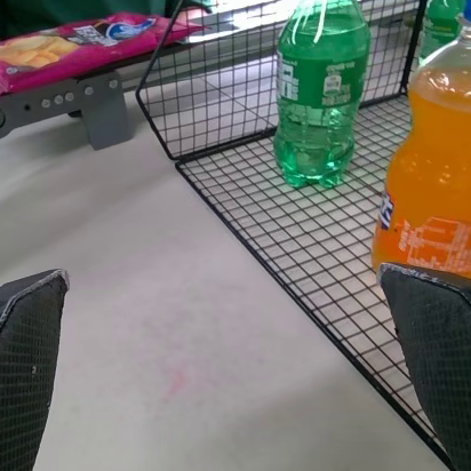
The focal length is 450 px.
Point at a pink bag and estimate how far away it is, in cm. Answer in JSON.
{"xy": [32, 61], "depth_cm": 40.2}
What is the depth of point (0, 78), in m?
0.37
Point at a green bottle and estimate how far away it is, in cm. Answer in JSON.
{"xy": [325, 38], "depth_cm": 30.9}
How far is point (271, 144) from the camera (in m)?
0.43
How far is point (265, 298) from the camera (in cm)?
28.5
